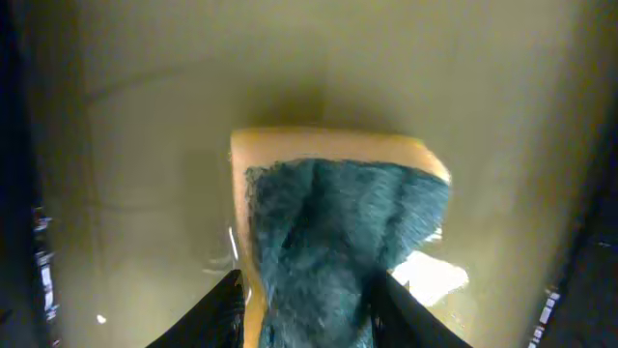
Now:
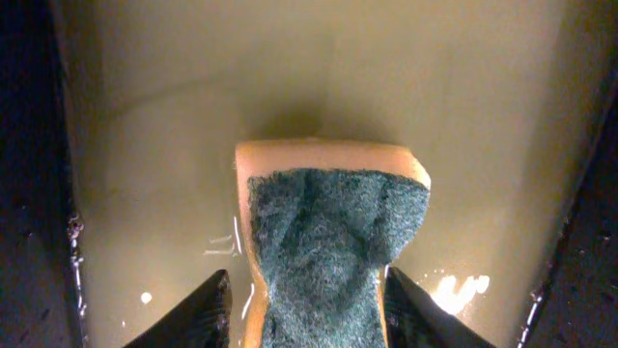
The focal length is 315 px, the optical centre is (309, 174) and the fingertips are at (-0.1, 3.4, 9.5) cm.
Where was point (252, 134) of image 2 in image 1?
[248, 123]
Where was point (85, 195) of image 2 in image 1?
[53, 189]
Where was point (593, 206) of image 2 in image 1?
[612, 203]
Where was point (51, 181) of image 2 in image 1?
[12, 162]
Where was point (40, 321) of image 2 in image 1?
[1, 322]
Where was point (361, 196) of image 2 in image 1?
[375, 191]
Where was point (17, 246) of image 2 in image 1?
out of view
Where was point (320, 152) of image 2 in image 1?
[327, 141]
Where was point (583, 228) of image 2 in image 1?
[605, 221]
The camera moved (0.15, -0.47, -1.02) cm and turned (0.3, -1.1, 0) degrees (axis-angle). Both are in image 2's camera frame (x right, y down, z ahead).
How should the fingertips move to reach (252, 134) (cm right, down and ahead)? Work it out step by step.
Same point in image 1: (248, 123)
Lens distortion: small
With the camera's turn undone = (248, 123) rotated by (-0.3, 1.1, 0) degrees = (254, 125)
Shift in y = 125 - 134 = -9 px, too small to triangulate
Depth by eye ≈ 9.8 cm
Right of the camera = (x - centre x) · depth / focal length = (252 - 309) · 9.8 / 315 = -1.8 cm
Down from the camera = (y - centre y) · depth / focal length = (134 - 174) · 9.8 / 315 = -1.2 cm
From the fingertips = (right, down, depth) - fingertips = (-1.8, -1.2, 9.8) - (-0.1, 3.4, 9.5) = (-1.7, -4.6, 0.3) cm
Between the fingers? no
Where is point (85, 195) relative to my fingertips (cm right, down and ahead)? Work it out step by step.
Same point in image 1: (53, 189)
Lens distortion: small
With the camera's turn undone = (53, 189) rotated by (-0.3, 1.1, 0) degrees = (63, 190)
Shift in x = 63 - 85 = -22 px
Pixels from centre = 63 - 309 = -246 px
Depth = (focal length · move right - pixels from centre · move ahead) / shift = (315 · 0.15 - (-246) · (-1.02)) / (-22) = (47.25 - 250.92) / (-22) = -203.67 / (-22) = 9.3 cm
Right of the camera = (x - centre x) · depth / focal length = (85 - 309) · 9.3 / 315 = -6.6 cm
Down from the camera = (y - centre y) · depth / focal length = (195 - 174) · 9.3 / 315 = 0.6 cm
From the fingertips = (right, down, depth) - fingertips = (-6.6, 0.6, 9.3) - (-0.1, 3.4, 9.5) = (-6.5, -2.8, -0.2) cm
Between the fingers? no
